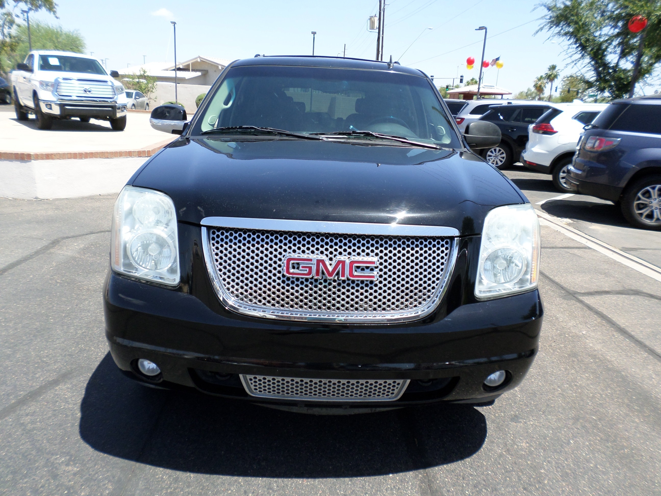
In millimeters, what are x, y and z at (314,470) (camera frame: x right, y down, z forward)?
(-64, 896, 2172)

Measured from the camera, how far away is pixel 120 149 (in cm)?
840

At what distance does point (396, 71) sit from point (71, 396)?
9.22 feet

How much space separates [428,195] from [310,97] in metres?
1.48

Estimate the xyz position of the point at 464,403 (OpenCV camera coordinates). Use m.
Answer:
(0.54, 0.63, 2.18)

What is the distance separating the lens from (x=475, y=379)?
6.78 feet

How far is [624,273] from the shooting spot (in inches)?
208

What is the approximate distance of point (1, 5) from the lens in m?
41.2

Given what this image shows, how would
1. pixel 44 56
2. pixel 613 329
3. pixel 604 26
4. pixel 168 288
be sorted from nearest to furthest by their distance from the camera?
pixel 168 288, pixel 613 329, pixel 44 56, pixel 604 26

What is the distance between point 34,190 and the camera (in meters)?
7.05

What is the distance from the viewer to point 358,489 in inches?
81.5

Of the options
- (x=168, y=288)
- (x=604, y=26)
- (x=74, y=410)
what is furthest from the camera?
(x=604, y=26)

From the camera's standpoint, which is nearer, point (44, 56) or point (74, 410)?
point (74, 410)

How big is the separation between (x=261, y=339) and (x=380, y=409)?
22.2 inches

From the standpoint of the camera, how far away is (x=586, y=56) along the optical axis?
2445 cm

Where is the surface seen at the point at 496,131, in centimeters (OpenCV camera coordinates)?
(115, -81, 371)

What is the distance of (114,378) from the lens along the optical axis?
2.81m

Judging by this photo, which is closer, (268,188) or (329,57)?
(268,188)

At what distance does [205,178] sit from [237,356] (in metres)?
0.72

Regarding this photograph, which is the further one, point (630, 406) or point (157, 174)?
point (630, 406)

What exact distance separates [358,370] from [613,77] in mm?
26557

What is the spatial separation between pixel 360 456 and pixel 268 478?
1.33ft

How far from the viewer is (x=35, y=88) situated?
39.5 feet
